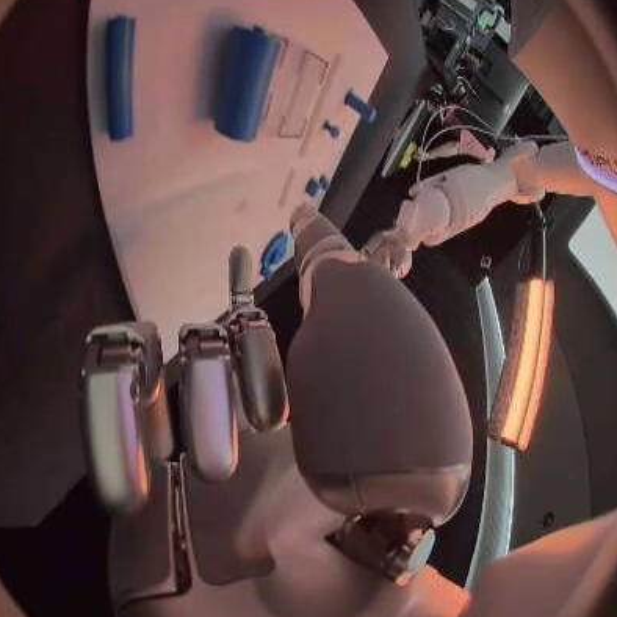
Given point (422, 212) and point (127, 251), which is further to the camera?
point (422, 212)

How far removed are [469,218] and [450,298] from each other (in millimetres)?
1962

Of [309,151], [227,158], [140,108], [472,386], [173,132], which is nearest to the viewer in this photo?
[140,108]

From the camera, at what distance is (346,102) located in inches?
9.06

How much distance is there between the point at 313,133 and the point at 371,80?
15.6 cm

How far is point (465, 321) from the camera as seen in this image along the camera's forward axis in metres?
1.922

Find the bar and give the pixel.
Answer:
(118, 55)

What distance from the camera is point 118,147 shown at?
2.93 inches

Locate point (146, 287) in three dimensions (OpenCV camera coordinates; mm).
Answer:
(-151, -15, 160)

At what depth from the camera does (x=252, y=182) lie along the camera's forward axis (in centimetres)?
20.6

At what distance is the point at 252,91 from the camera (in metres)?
0.101

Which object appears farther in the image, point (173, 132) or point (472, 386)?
point (472, 386)

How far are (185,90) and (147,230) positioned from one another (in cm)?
8.9

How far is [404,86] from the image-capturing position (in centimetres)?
38.5

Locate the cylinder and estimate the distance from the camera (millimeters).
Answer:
(243, 80), 95 millimeters

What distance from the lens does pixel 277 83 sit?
0.418 ft

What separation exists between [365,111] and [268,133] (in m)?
0.140

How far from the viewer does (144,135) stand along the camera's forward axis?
8.5 centimetres

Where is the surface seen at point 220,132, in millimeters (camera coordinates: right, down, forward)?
(-58, -97, 116)
